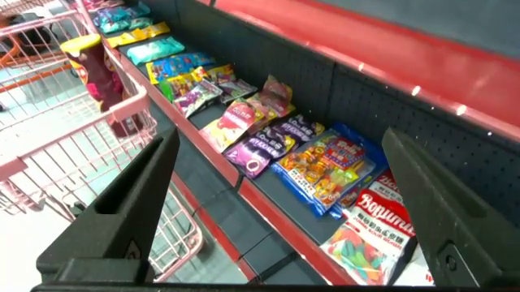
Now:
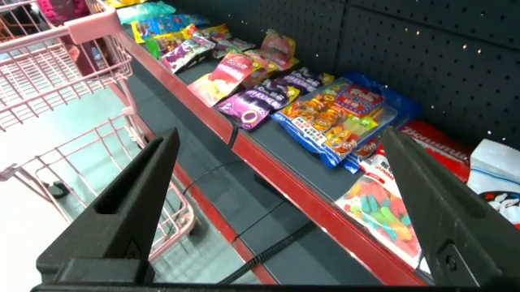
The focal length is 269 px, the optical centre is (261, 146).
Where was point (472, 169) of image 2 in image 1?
hidden
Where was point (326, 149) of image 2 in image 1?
[315, 200]
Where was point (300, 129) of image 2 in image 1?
[294, 180]
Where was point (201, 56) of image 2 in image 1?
[210, 101]
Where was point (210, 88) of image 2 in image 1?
[219, 135]
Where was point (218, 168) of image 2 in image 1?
[223, 192]
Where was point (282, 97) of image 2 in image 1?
[280, 146]
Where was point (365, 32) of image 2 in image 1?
[350, 94]
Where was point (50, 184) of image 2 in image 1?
[71, 205]
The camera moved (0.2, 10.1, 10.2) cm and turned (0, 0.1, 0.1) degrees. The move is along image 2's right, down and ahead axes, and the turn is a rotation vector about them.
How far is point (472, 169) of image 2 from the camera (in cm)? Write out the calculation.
Same point in image 1: hidden, so can't triangulate
Depth by eye ≈ 38.1 cm
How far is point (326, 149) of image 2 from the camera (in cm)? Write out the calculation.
Same point in image 1: (315, 200)
Lens distortion: small
Corrected for the turn = (315, 200) rotated by (0, -0.1, -0.1) degrees = (315, 200)
Shift in y = 200 - 149 = 51 px
Pixels from centre = 200 - 146 = 54 px
Depth = (focal length * move down - pixels from centre * move ahead) / shift = (269 * 10.1 - 54 * 10.2) / 51 = (2716.9 - 550.8) / 51 = 2166.1 / 51 = 42.5 cm
